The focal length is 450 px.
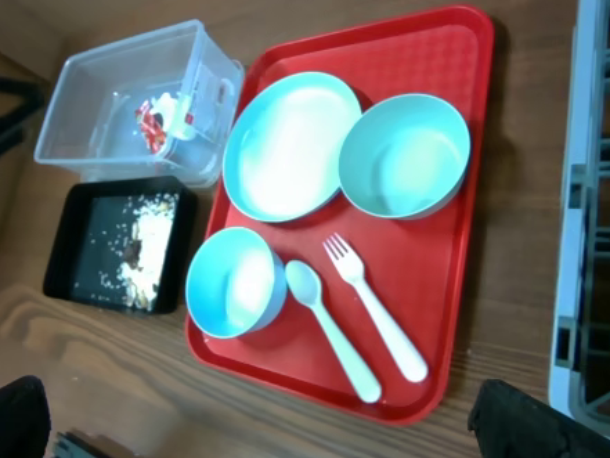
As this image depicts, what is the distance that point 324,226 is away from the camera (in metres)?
0.484

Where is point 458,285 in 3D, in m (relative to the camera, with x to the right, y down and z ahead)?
(0.128, 0.048, 0.390)

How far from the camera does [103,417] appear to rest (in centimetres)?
57.2

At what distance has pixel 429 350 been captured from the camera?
39.8 centimetres

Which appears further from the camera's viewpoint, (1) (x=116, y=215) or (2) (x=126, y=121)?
(2) (x=126, y=121)

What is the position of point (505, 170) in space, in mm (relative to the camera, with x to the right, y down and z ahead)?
(175, -51, 414)

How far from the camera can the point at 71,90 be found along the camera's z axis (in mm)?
694

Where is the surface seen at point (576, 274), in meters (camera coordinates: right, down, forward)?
(0.158, 0.027, 0.278)

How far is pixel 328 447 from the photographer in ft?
1.372

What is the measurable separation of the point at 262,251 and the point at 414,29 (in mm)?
290

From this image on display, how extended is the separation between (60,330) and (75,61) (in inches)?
16.74

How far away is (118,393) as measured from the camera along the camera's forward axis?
571mm

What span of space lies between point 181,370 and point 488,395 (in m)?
0.493

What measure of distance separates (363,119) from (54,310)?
1.890ft

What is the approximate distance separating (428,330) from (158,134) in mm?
457

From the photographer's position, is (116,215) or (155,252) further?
(116,215)

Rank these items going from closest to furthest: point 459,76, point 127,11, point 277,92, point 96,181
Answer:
1. point 459,76
2. point 277,92
3. point 96,181
4. point 127,11

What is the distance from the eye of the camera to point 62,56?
93.3cm

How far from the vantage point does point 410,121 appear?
44.8 cm

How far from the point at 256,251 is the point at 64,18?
2.442 feet

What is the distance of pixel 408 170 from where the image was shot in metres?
0.453

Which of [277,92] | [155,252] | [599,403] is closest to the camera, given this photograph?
[599,403]

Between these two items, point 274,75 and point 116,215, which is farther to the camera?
point 116,215
